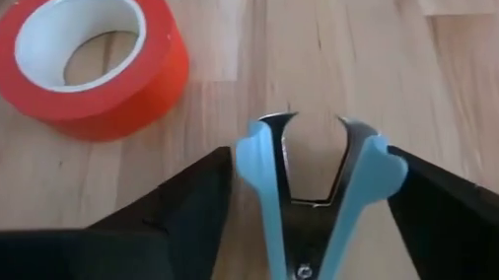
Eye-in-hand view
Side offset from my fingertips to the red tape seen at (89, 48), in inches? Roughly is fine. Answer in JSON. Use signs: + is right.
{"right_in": -4}
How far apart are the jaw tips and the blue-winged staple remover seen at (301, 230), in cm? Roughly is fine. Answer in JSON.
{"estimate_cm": 2}
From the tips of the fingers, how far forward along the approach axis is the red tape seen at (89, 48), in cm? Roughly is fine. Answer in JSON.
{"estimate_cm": 4}
